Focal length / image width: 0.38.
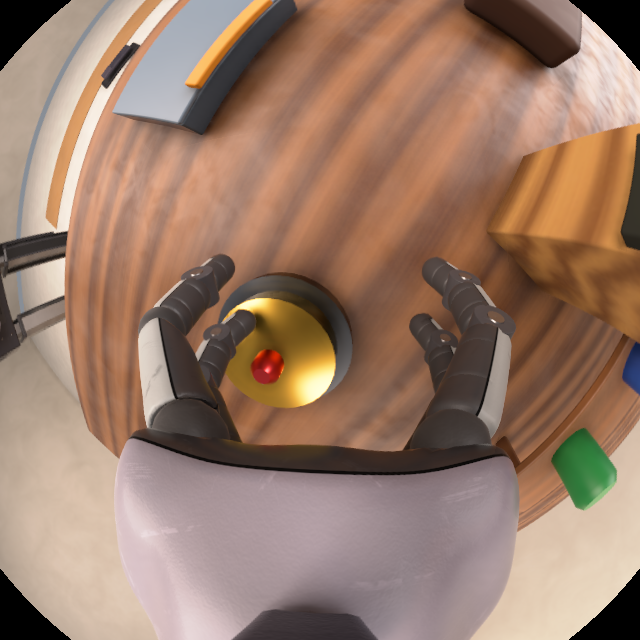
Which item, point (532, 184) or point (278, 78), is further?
point (278, 78)

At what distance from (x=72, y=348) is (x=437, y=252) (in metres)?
0.542

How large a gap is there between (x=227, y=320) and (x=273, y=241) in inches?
2.79

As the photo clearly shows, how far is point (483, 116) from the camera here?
0.111 meters

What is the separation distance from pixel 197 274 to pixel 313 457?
0.312 feet

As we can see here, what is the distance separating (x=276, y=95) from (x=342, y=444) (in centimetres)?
32.5

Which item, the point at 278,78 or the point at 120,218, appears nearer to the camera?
the point at 278,78

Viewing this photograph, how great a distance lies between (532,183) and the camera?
99mm

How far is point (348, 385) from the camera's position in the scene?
205mm

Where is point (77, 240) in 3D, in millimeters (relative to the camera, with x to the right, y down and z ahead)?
(-319, -105, 195)

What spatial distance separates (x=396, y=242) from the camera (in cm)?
16.0

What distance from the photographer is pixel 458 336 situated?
0.579 ft

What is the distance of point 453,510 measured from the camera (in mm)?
24

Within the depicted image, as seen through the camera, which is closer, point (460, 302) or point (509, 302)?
point (460, 302)

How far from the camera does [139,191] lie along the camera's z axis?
6.56 inches

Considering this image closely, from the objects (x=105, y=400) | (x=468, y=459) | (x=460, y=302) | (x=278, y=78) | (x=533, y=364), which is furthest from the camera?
(x=105, y=400)

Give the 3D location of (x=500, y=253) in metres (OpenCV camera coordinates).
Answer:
(0.140, -0.052, 0.148)

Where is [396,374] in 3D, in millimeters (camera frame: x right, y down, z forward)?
(64, 46, 196)

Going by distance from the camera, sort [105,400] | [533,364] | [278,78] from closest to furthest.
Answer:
1. [278,78]
2. [533,364]
3. [105,400]

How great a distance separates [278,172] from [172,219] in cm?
10.3

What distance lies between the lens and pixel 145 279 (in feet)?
0.649

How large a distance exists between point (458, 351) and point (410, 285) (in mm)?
113

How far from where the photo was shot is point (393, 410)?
0.687 ft
